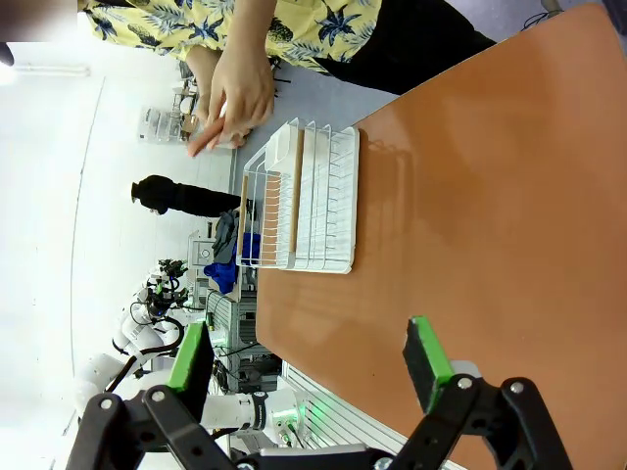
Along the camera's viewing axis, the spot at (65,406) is 4.14 m out.
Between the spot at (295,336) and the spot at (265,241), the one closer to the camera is the spot at (295,336).
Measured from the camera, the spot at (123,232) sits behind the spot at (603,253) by 4.57 m.
